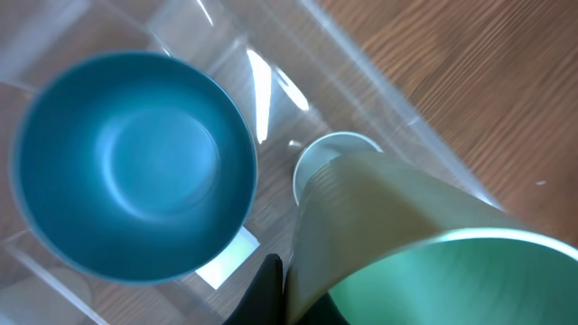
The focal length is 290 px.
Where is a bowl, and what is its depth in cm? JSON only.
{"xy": [135, 167], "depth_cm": 26.7}
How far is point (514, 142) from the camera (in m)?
0.33
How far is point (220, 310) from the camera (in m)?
0.32
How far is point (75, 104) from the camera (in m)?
0.23
